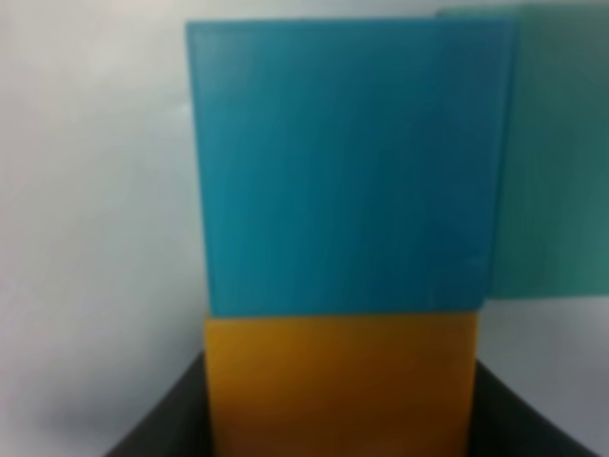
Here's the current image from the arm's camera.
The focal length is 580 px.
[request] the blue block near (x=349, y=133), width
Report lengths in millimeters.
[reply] approx. 40 millimeters
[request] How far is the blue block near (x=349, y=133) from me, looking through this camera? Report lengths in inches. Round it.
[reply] approx. 3 inches
